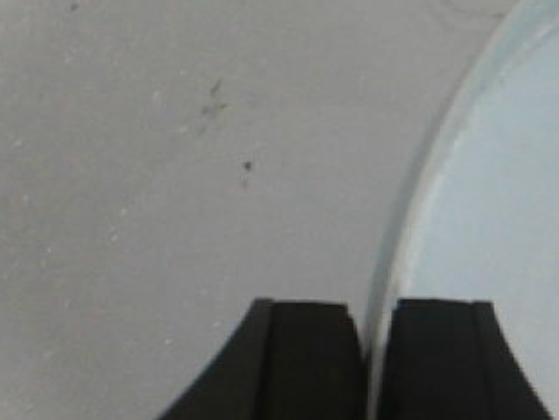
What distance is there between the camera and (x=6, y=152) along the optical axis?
0.190 meters

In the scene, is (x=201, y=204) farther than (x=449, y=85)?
No

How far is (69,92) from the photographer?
195 mm

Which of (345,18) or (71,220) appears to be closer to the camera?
(71,220)

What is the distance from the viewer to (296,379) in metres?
0.099

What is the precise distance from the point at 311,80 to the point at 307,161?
0.067ft

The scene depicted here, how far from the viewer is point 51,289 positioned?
0.190m

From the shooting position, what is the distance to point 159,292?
19.8 centimetres

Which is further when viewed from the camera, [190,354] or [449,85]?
[449,85]

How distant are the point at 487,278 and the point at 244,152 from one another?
8.3 centimetres

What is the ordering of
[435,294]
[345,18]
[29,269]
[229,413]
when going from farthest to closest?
[345,18] → [29,269] → [435,294] → [229,413]

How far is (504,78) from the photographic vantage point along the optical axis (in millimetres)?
141

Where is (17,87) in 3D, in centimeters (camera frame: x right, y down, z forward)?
(-5.4, -2.6, 19.1)

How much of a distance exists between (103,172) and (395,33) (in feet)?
0.274

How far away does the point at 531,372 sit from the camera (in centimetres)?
14.3

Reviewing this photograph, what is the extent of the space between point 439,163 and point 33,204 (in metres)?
0.092

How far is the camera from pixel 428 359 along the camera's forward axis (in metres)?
0.101

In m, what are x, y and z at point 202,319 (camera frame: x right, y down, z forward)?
(-0.017, 0.024, 0.201)

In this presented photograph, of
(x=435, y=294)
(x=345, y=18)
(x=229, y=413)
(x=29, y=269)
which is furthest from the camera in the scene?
(x=345, y=18)

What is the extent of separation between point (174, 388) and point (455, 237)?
8.4 centimetres

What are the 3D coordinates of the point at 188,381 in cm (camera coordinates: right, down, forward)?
(-2.0, 3.7, 19.8)

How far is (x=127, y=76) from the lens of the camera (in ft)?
0.657

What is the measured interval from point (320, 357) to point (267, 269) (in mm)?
104
